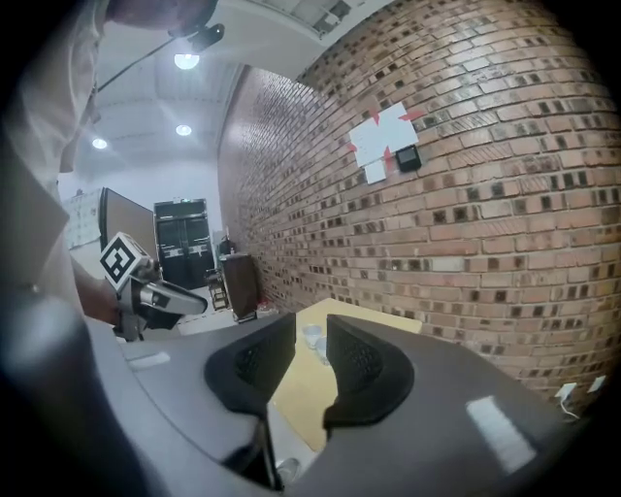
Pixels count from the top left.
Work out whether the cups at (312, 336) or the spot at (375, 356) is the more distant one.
Looks like the cups at (312, 336).
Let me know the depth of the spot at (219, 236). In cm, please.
Depth: 405.3cm.
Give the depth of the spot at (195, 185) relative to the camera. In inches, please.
Around 164.7in.
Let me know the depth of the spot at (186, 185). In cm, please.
Approximately 399.0cm.
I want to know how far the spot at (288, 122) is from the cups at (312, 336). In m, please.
Roughly 1.466m.
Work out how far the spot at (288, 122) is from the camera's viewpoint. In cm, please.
I'd say 101.6cm.
